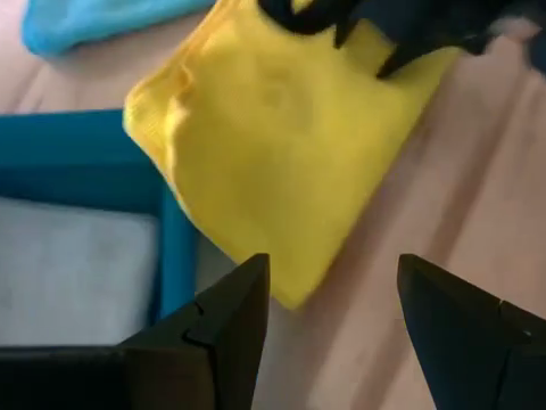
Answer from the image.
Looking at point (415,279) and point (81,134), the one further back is point (81,134).
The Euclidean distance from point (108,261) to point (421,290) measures 210mm.
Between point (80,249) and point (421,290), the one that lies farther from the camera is point (80,249).
